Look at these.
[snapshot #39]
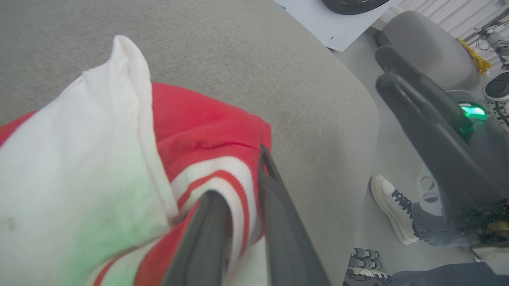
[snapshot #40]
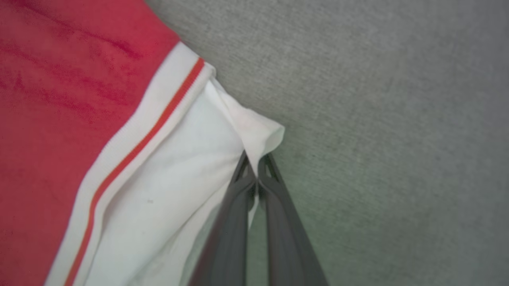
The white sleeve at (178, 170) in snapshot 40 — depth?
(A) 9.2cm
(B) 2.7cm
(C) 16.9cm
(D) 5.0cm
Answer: (A) 9.2cm
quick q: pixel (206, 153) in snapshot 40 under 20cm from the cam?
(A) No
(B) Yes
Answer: (B) Yes
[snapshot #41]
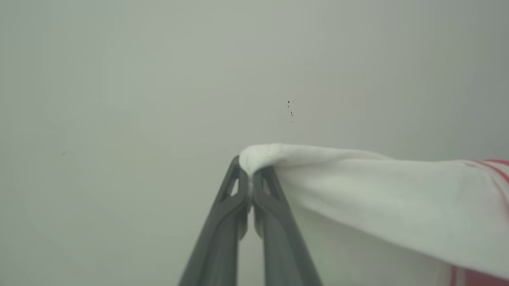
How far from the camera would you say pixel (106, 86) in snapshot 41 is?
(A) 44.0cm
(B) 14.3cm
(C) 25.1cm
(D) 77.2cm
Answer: (A) 44.0cm
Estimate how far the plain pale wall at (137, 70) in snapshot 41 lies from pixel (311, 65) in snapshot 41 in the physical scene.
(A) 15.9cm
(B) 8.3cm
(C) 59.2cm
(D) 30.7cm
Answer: (D) 30.7cm
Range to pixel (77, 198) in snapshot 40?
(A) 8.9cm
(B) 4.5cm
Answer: (A) 8.9cm
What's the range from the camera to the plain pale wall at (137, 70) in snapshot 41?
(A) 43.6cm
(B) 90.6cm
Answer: (A) 43.6cm
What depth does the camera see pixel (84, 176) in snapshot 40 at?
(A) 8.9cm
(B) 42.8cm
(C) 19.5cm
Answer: (A) 8.9cm
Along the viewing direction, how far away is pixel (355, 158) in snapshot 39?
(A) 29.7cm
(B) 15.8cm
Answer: (A) 29.7cm
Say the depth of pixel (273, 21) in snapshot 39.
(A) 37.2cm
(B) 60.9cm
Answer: (A) 37.2cm
